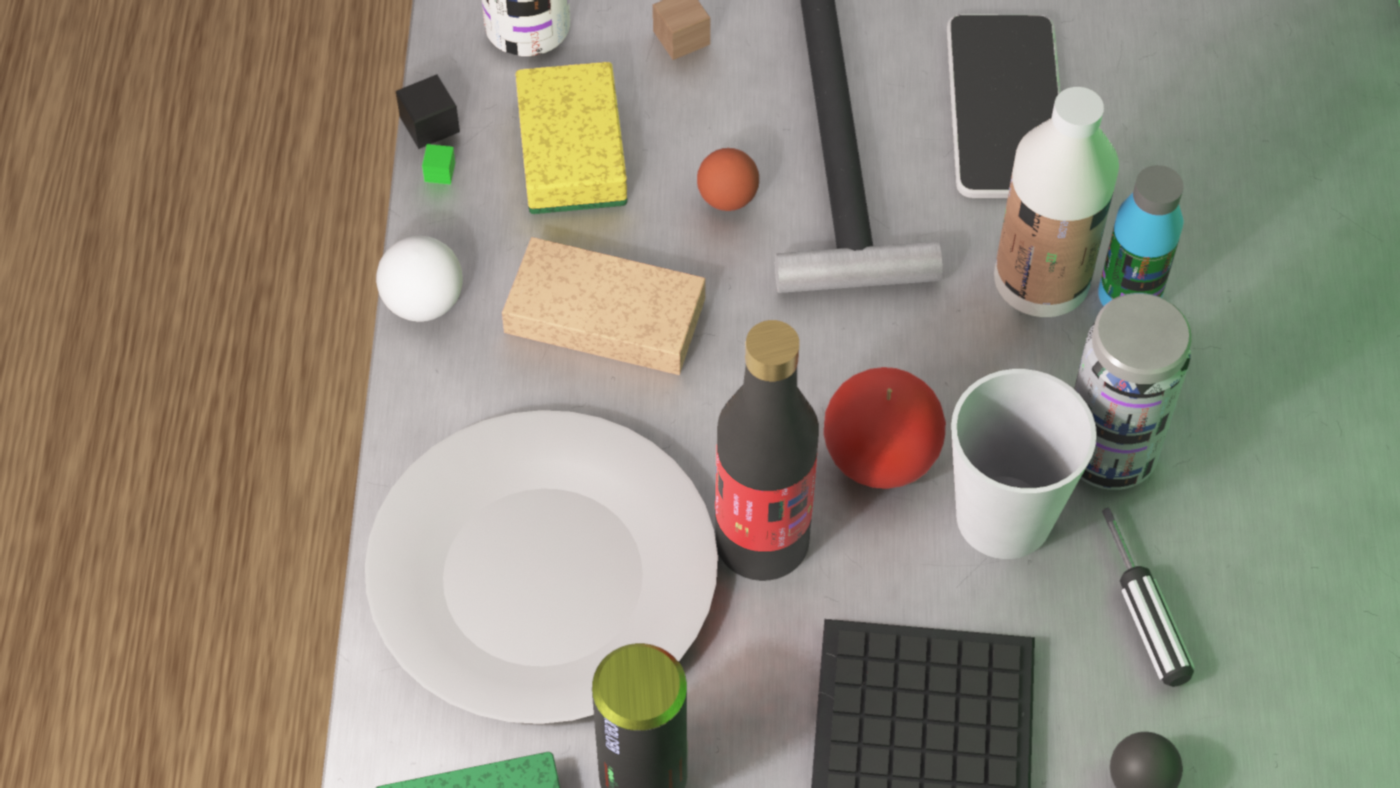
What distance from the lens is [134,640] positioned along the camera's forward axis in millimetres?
2388

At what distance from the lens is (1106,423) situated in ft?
4.971

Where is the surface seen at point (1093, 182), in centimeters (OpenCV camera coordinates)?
(24.6, -13.2, 153.9)

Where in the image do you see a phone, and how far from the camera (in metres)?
(998,93), 1.743 metres

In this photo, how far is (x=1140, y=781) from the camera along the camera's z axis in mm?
1442

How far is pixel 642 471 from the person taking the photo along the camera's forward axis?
157.2 centimetres

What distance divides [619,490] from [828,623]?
16.3cm

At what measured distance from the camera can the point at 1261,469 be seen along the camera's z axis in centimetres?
159.3

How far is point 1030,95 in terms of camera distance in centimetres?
174.2

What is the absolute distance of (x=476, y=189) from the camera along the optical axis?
1708mm

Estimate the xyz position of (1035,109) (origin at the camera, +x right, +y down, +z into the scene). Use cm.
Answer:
(23.6, -20.0, 173.5)

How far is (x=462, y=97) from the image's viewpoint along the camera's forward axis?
1750mm

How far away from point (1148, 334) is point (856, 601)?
0.247 meters

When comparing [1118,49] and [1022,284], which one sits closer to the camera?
[1022,284]

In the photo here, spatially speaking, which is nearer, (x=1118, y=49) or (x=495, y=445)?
(x=495, y=445)

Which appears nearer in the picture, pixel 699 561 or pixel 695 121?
pixel 699 561

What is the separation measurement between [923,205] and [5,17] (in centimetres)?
147.3

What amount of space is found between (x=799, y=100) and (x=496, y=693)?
50.6 centimetres
